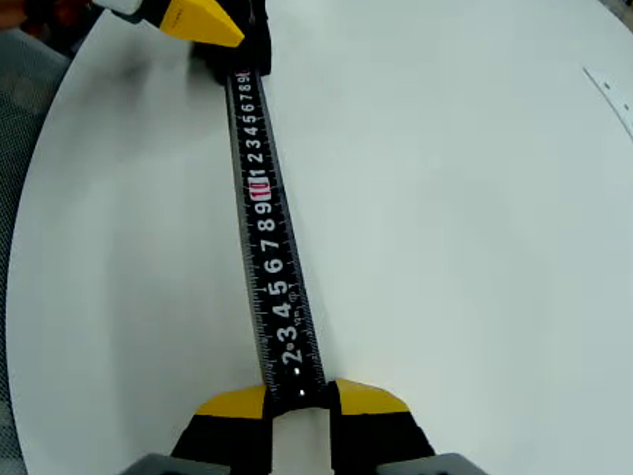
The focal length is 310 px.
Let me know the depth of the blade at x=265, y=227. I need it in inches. 5
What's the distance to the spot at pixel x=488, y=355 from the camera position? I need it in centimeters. 13
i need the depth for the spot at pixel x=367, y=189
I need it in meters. 0.16
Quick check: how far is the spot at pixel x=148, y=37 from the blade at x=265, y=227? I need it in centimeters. 27
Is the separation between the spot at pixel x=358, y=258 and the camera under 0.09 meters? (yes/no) no
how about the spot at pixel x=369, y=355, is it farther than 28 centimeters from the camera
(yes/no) no
